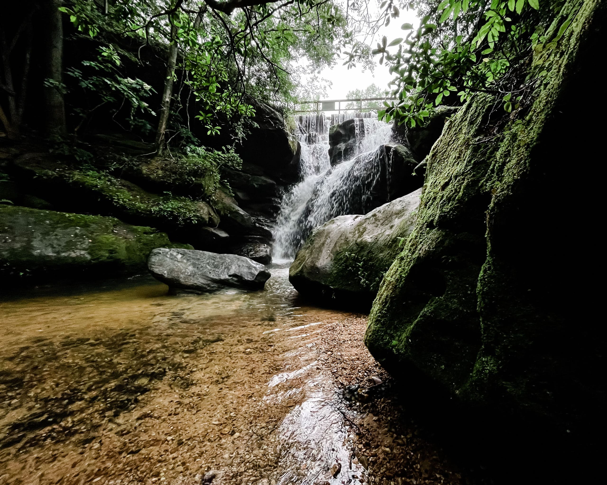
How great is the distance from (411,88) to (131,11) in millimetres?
3055

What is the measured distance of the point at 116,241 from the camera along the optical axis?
5719mm

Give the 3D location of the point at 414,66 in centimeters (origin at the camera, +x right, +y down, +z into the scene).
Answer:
(59, -93, 118)

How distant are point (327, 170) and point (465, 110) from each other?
1186cm

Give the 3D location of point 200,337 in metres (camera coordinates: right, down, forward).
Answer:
(-1.23, 1.12, 2.65)

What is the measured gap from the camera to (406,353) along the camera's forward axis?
142 cm

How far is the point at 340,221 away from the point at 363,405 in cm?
356

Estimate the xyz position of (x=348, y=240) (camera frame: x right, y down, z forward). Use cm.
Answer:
(81, -4, 402)

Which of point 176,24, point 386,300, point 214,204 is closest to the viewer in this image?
point 386,300

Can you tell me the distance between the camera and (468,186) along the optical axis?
4.79 feet

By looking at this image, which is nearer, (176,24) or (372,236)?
(176,24)

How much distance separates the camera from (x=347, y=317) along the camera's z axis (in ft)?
11.1

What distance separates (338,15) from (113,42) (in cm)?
977

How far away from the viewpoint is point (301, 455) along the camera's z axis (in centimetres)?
123

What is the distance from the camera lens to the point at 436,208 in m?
1.69

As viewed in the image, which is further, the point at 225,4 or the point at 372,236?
the point at 372,236

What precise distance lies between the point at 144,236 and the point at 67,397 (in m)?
5.74

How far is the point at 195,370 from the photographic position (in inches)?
78.4

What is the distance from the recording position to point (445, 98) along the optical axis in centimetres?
771

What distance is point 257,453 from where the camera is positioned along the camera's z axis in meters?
1.24

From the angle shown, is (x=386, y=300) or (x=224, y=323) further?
(x=224, y=323)

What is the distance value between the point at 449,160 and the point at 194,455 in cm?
277

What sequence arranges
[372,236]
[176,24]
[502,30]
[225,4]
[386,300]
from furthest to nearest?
[372,236], [176,24], [225,4], [386,300], [502,30]
